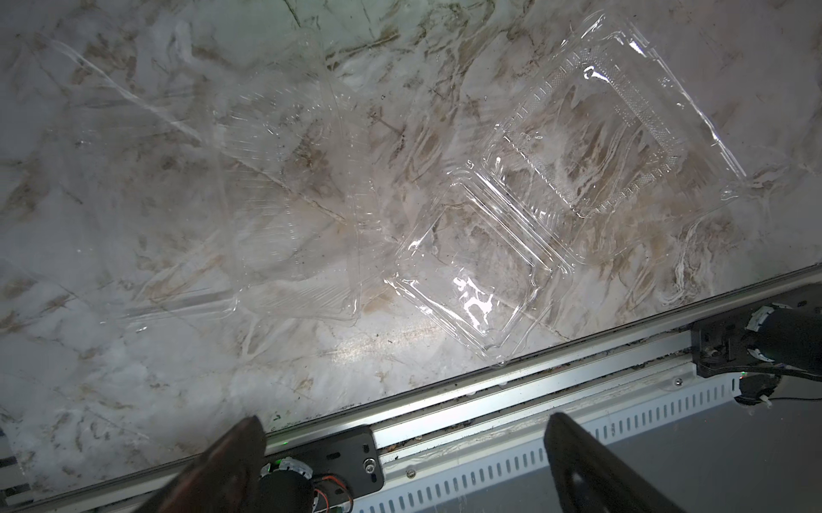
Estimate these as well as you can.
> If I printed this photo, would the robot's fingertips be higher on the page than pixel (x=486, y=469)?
Yes.
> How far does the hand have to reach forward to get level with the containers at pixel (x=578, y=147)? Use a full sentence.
In the gripper's forward direction, the gap from the tips to the containers at pixel (x=578, y=147) measures 0.271 meters.
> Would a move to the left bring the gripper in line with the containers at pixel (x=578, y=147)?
no
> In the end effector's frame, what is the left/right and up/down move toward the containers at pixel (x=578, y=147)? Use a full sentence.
The in-plane displacement from the gripper axis to the containers at pixel (x=578, y=147) amounts to 0.187 meters to the right and 0.054 meters up.
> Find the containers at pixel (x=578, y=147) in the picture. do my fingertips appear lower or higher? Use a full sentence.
The fingertips are lower in the picture.
